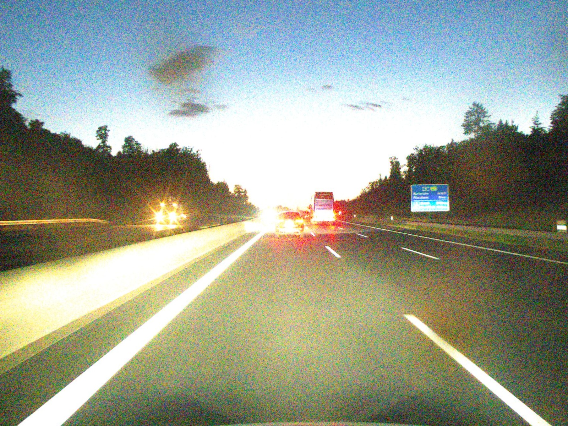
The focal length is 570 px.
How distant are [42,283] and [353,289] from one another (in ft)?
21.3

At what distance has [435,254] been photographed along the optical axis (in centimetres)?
2265

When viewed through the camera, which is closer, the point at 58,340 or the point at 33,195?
the point at 58,340

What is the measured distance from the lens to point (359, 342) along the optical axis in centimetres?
700

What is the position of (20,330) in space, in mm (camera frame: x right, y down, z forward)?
(-2930, 1244, 6441)

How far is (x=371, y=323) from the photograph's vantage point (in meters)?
8.12

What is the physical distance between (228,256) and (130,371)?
13924 mm

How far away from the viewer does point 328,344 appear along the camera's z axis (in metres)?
6.83

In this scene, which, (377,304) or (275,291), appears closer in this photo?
(377,304)

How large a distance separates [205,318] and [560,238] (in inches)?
902

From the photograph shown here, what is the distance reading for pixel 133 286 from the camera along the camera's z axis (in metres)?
11.0

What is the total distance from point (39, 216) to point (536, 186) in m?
49.4

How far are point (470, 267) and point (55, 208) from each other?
5613 cm

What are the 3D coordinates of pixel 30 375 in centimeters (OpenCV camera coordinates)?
(-236, 144, 540)

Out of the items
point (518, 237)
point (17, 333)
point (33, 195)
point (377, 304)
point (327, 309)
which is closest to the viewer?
point (17, 333)

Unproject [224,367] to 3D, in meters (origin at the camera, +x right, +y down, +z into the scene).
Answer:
(-0.61, 1.53, 5.95)

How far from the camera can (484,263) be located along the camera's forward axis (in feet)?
60.8

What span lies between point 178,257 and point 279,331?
8971 mm

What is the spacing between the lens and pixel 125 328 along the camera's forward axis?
759cm

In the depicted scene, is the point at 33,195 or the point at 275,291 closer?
the point at 275,291

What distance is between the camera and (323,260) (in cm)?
1880

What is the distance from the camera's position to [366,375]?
18.5ft

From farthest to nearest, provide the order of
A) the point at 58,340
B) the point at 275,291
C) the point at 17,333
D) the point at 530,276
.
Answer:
the point at 530,276
the point at 275,291
the point at 58,340
the point at 17,333
